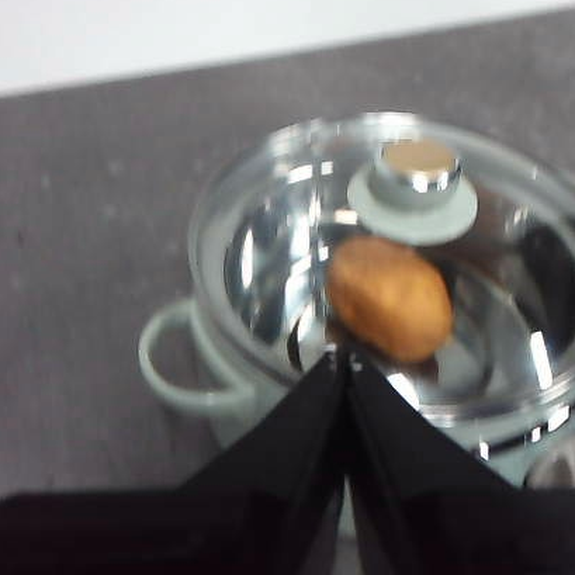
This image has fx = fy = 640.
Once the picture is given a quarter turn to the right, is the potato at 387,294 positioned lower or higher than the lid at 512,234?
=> Higher.
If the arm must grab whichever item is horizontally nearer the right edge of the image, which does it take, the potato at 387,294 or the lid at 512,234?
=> The lid.
